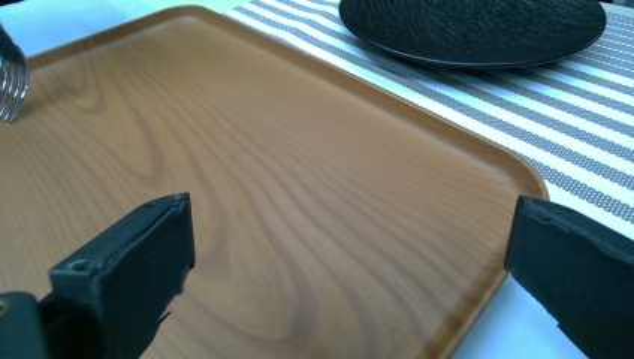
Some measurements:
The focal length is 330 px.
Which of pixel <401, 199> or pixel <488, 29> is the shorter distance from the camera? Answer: pixel <401, 199>
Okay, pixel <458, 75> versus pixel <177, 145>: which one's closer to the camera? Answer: pixel <177, 145>
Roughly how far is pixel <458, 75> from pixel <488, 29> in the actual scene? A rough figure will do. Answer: roughly 7cm
